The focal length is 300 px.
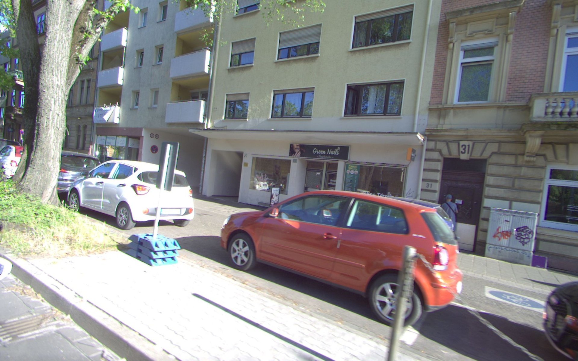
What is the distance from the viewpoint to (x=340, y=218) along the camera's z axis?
403 centimetres

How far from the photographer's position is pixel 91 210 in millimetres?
7367

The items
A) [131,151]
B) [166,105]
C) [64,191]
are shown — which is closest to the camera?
[64,191]

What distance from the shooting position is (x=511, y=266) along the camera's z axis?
28.4 ft

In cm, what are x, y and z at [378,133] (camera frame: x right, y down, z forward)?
(348, -210, 1167)

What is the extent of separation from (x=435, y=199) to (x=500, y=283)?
13.0 feet

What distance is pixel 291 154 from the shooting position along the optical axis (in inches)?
545

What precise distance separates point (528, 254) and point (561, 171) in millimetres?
2648

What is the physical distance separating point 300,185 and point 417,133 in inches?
219

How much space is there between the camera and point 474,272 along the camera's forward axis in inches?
295

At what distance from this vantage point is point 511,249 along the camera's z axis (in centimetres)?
896

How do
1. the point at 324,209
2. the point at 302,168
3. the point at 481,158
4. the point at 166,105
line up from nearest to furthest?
the point at 324,209, the point at 481,158, the point at 302,168, the point at 166,105

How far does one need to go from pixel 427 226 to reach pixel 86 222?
6307 millimetres

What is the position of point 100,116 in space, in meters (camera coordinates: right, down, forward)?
(-14.77, -5.38, 23.17)

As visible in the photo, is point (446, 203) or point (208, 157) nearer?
point (446, 203)

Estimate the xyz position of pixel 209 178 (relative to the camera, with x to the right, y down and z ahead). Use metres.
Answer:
(-4.61, -0.54, 16.99)

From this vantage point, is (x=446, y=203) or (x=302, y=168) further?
(x=302, y=168)

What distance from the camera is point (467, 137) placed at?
9998mm

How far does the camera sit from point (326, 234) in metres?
4.02

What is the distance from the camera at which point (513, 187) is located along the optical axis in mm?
9314

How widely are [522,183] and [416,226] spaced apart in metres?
7.96

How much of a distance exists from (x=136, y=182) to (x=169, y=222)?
1.92 m
